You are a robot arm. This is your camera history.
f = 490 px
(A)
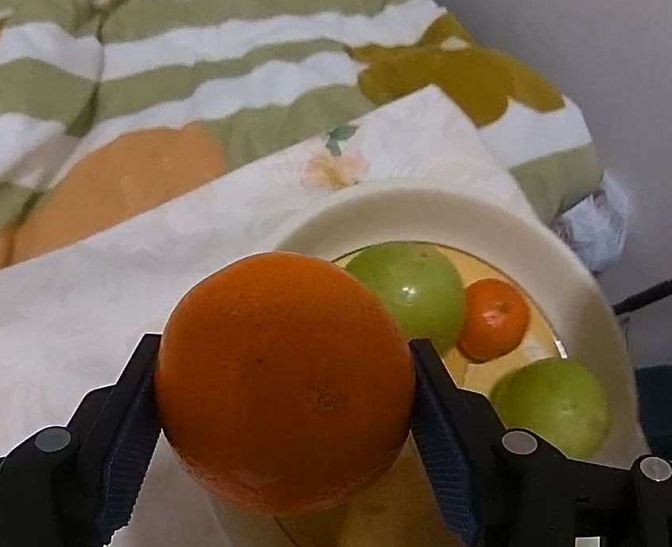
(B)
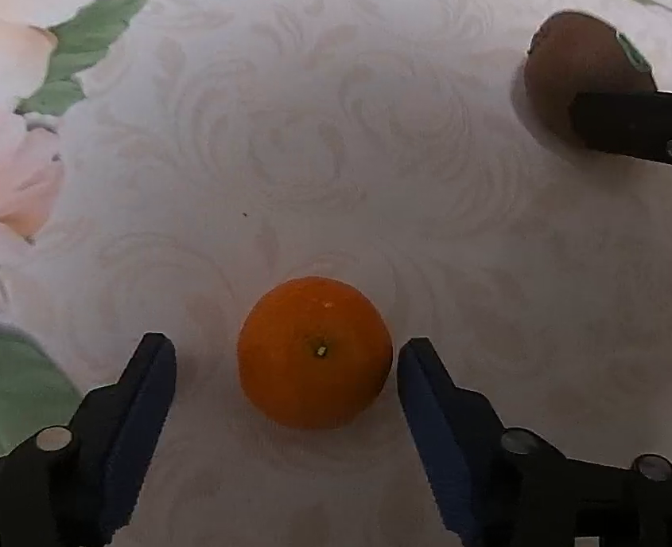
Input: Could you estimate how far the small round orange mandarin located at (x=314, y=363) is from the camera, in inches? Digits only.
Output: 4.1
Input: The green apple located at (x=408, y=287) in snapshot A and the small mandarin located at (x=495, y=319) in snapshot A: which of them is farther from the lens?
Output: small mandarin
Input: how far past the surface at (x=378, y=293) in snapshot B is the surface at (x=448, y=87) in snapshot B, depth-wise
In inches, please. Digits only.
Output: 1.1
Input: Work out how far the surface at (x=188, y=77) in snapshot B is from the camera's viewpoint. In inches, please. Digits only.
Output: 6.0
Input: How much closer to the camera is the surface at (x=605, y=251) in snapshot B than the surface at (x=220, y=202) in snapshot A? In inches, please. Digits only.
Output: 3.1
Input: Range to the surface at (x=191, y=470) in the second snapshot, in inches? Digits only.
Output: 4.7
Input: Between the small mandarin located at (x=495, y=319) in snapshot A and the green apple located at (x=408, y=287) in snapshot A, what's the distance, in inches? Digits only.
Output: 2.1
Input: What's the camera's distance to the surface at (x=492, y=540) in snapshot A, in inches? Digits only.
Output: 2.7
